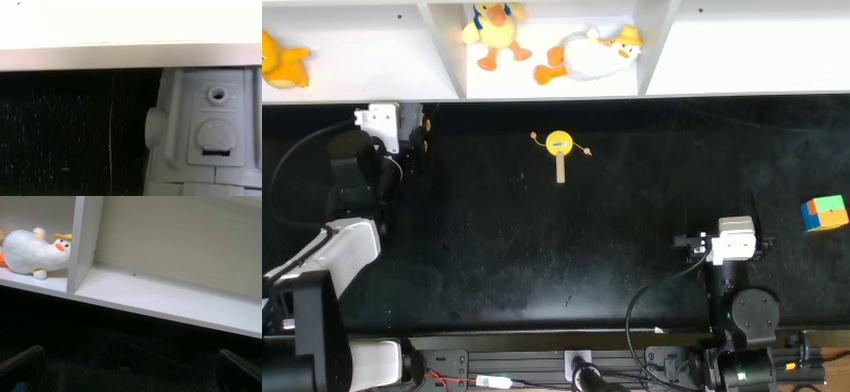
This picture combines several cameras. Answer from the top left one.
**I'd like the distance from the camera to the grey-and-yellow plastic robot toy at (x=216, y=136). Use cm. Number only.**
8.5

**What's the z-distance of the point at (x=227, y=123) from the camera? Use cm. Number only.**
8.6

**Depth reading at the point at (x=14, y=106)? Use cm. Number only.**
20.7

**Tell me how far into the scene the point at (x=58, y=86) sits, measured from the camera. Use cm. Number only.**
20.9

**Estimate the distance between the camera and the point at (x=38, y=49). Use cm. Number only.**
9.1

**From this vantage point, how far off is the point at (x=70, y=139)? Use cm. Number only.**
18.5

**Find the depth of the point at (x=2, y=159). Use cm. Number only.**
18.8

**depth of the point at (x=102, y=140)
Use cm. Number only.**
18.1

